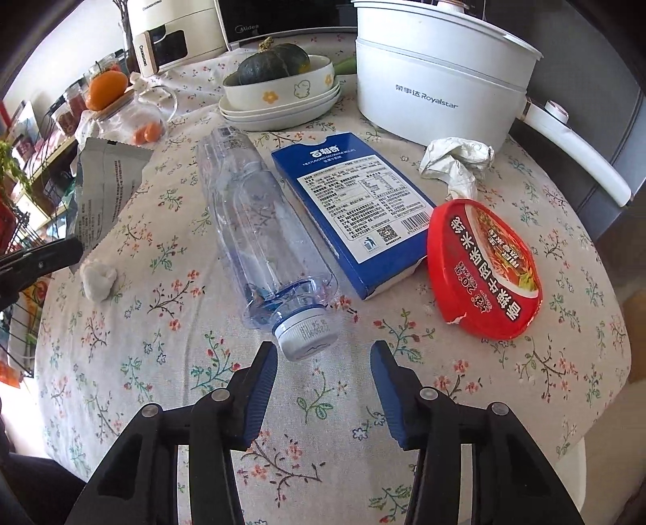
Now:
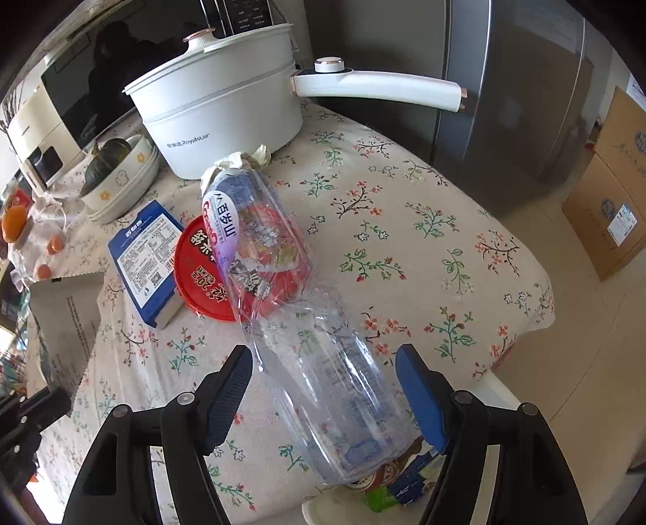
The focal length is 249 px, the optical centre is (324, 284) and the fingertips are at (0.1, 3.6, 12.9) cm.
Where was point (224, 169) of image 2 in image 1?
[466, 152]
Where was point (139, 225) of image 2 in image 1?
[334, 151]
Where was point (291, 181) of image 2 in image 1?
[504, 196]
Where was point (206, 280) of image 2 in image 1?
[469, 282]
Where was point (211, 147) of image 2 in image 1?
[446, 118]
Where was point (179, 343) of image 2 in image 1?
[396, 327]
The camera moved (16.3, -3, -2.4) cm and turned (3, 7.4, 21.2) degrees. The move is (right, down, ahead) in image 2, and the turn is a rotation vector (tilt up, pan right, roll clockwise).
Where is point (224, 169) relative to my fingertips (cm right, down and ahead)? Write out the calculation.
Match in image 1: (466, 152)
Lens distortion: too large to triangulate
Depth ≈ 22.6 cm
Right of the camera ≈ -10.5 cm
Down from the camera ≈ -12.1 cm
Offset = (right, down, depth) - fingertips = (-10.5, -12.1, 22.6) - (0.1, 3.6, 12.9) = (-10.6, -15.7, 9.7) cm
Between the fingers? no
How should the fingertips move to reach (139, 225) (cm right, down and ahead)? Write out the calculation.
Match in image 1: (334, 151)
Lens distortion: too large to triangulate
Depth ≈ 23.1 cm
Right of the camera ≈ -22.2 cm
Down from the camera ≈ -7.0 cm
Offset = (right, down, depth) - fingertips = (-22.2, -7.0, 23.1) - (0.1, 3.6, 12.9) = (-22.3, -10.6, 10.2) cm
Between the fingers? no
